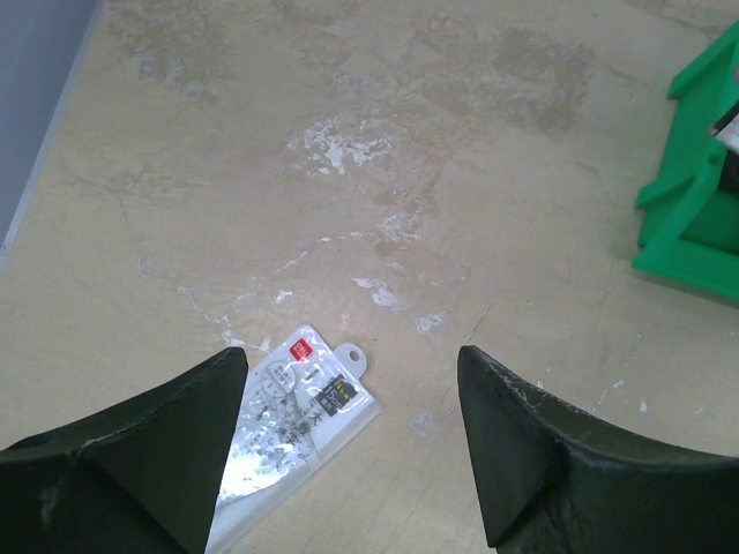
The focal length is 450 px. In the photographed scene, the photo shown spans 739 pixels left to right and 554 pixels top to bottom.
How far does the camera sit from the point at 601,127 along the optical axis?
1.088ft

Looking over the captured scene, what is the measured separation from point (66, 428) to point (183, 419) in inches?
0.86

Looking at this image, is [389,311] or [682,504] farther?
[389,311]

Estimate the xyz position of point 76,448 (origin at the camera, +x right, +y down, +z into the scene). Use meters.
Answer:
(-0.045, 0.025, 0.066)

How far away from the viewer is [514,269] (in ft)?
1.053

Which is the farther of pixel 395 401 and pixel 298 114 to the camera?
pixel 298 114

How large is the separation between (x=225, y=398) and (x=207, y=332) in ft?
0.708

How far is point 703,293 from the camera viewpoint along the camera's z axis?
1.025 ft

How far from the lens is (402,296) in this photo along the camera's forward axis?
322mm

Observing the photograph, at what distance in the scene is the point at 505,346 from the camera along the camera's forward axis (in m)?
0.314

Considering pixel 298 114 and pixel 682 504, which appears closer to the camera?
pixel 682 504

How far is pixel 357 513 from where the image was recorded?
11.99 inches

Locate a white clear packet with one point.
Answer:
[289,416]

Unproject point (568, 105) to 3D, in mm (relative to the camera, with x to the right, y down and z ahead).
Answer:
(146, -132, 335)

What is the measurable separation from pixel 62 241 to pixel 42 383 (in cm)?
10.7

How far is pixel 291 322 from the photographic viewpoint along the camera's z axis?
0.323m

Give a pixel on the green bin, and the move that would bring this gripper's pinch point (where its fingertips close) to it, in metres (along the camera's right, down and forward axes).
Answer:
(693, 196), offset (0.187, -0.072, 0.102)

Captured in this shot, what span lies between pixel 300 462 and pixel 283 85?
28.0 cm

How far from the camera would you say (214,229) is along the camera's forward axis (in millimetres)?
336
